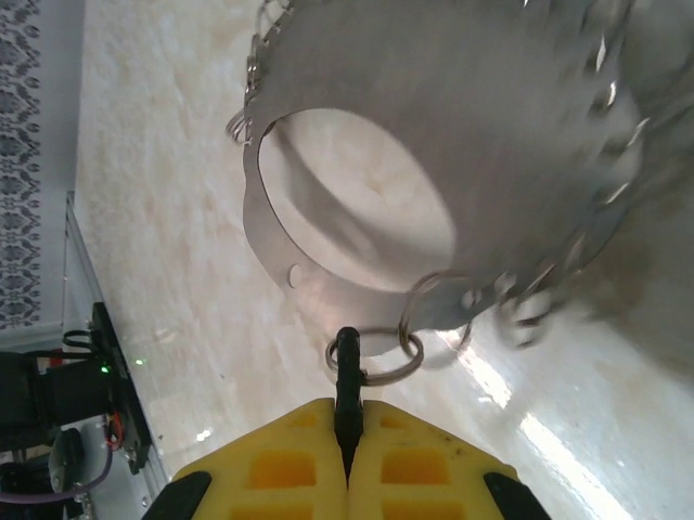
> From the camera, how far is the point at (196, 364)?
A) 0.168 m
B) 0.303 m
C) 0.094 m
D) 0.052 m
B)
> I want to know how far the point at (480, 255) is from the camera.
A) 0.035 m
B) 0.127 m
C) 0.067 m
B)
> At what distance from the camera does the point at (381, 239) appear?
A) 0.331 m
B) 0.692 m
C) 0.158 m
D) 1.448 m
C)
